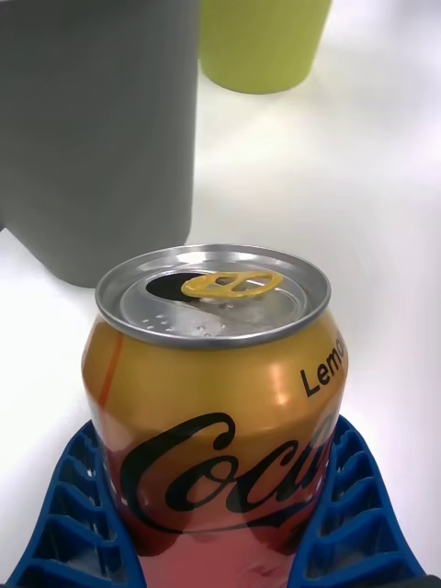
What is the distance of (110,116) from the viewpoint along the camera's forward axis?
18.2 cm

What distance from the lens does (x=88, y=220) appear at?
24.0cm

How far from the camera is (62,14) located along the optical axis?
5.18 inches

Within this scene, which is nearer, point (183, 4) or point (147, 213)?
point (183, 4)

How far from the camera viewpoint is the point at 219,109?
457 millimetres

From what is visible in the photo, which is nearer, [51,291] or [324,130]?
[51,291]

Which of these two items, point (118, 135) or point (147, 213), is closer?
point (118, 135)

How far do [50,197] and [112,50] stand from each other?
0.094 meters

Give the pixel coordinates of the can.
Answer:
(216, 404)

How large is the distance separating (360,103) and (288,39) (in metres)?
0.124

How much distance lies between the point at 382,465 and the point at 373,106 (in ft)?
1.410

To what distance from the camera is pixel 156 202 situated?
0.859ft

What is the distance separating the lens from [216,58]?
1.478ft

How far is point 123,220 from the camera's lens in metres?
0.253

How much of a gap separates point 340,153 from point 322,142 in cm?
2.6

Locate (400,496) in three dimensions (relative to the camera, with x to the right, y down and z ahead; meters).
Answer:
(0.125, 0.139, 0.248)

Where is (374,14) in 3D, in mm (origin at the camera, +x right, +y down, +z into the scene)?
(251, -456, 580)

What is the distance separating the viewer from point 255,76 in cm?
45.2
